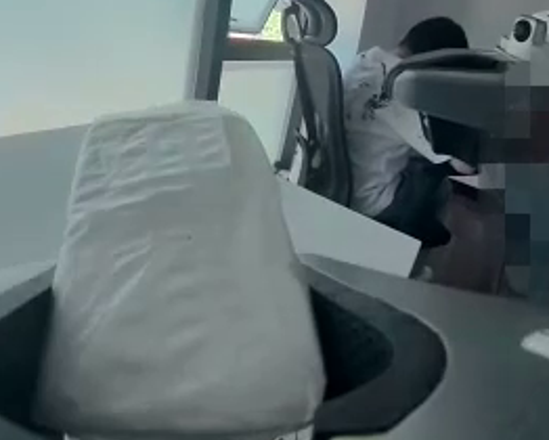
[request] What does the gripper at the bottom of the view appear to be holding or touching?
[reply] It appears to be holding a white, wrinkled packet between its dark jaws.
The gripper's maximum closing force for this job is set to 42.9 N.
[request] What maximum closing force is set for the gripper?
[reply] 42.9 N
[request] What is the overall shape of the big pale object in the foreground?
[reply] It is roughly a tall rectangle with rounded corners that narrows towards the top.
[request] I want the one farther from the camera, the point at (70, 103) or the packet at pixel (174, 269).
[reply] My answer is the point at (70, 103).
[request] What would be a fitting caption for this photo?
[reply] A pale wrapped item in the foreground of an office, with a person bending over beside a mesh chair.
